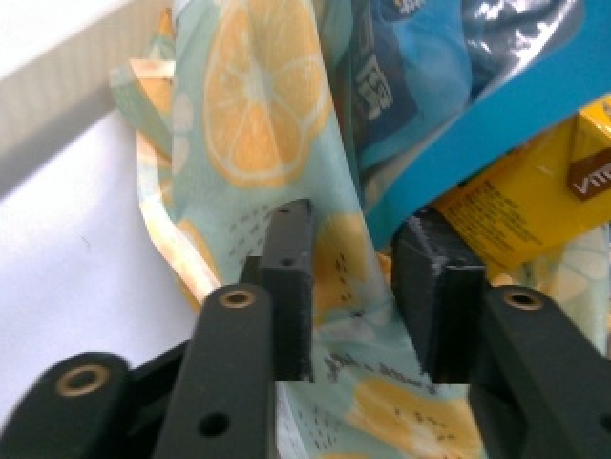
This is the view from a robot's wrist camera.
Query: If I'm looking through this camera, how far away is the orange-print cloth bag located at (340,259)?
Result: 9.3 centimeters
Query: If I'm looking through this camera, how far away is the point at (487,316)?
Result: 6.9 centimeters
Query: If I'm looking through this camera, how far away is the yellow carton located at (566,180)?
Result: 13.7 centimeters
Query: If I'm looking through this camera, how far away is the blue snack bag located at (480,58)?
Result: 8.2 centimeters
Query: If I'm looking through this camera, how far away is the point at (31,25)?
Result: 18.4 centimeters
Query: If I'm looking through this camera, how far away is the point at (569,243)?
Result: 14.9 centimeters
